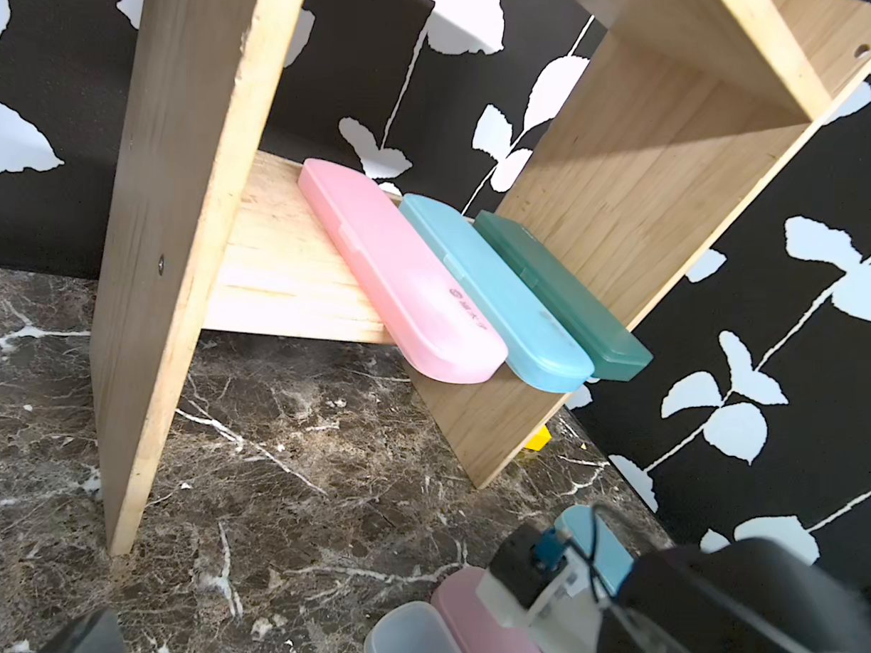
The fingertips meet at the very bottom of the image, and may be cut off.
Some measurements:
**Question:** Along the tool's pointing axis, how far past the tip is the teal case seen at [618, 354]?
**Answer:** 10.5 in

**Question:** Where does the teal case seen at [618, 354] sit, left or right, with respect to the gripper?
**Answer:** right

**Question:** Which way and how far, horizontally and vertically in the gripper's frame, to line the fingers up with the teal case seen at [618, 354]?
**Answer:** right by 7.6 in / down by 2.8 in

